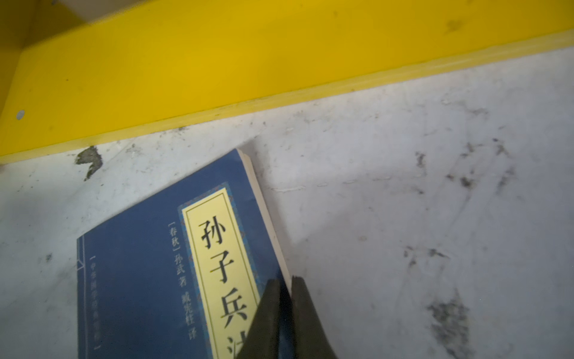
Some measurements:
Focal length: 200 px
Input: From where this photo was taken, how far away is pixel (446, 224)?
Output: Close to 96 millimeters.
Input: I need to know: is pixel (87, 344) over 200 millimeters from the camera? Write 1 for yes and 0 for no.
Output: 0
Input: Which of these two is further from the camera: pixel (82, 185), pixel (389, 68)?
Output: pixel (82, 185)
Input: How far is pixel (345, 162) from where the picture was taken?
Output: About 115 millimeters from the camera.
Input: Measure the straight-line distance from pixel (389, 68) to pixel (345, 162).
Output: Estimated: 52 millimeters.
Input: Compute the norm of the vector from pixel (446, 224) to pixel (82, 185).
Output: Approximately 249 millimeters.
